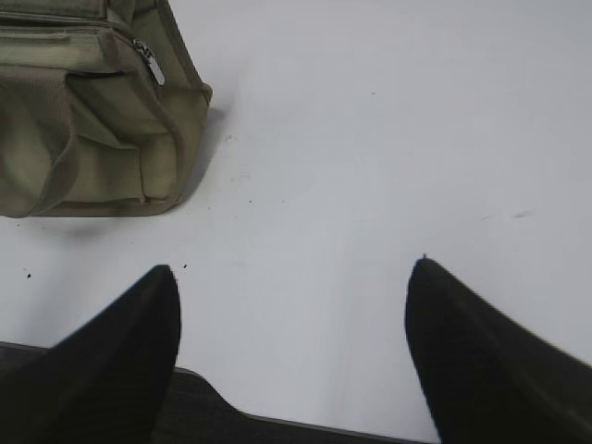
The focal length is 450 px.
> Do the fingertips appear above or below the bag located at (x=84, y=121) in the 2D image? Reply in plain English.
In the 2D image, the fingertips are below the bag located at (x=84, y=121).
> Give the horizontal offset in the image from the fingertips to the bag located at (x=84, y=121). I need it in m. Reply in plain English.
0.164 m left, approximately.
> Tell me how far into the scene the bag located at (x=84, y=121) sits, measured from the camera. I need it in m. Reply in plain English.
I'd estimate 0.370 m.
